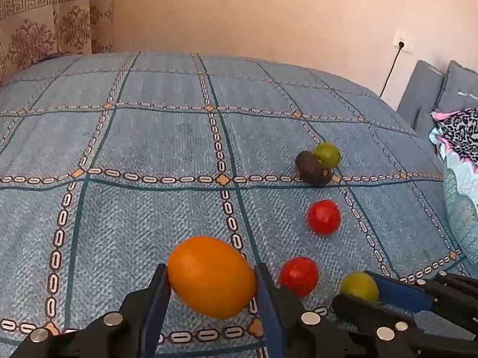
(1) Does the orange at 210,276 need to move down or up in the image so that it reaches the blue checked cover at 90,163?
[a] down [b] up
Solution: [b] up
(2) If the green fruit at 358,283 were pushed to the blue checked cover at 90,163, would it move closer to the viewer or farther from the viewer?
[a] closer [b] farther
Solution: [b] farther
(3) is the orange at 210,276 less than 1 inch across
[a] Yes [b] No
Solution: [b] No
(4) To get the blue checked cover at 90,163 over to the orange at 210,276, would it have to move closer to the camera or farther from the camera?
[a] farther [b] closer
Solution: [b] closer
